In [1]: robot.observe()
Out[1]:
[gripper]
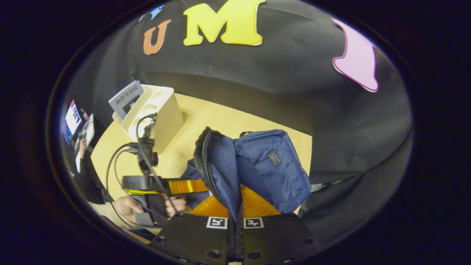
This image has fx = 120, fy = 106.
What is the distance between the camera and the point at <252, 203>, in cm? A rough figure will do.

10

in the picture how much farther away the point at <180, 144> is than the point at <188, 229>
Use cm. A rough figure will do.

38

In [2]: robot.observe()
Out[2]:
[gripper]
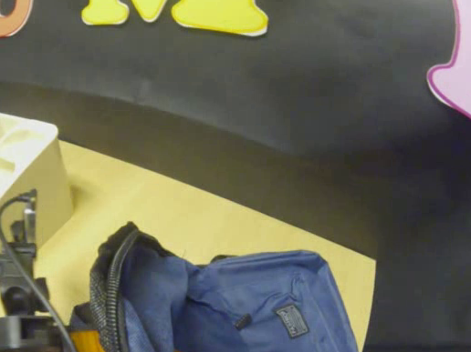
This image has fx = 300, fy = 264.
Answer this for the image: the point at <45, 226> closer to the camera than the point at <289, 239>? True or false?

true

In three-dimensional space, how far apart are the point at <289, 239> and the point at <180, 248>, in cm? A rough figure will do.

19

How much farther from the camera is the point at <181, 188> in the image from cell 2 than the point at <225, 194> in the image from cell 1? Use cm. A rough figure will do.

45

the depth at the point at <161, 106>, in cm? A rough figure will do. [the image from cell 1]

31

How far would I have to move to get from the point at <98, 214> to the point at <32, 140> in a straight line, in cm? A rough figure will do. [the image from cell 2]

19

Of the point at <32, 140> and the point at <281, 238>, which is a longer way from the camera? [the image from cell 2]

point at <281, 238>

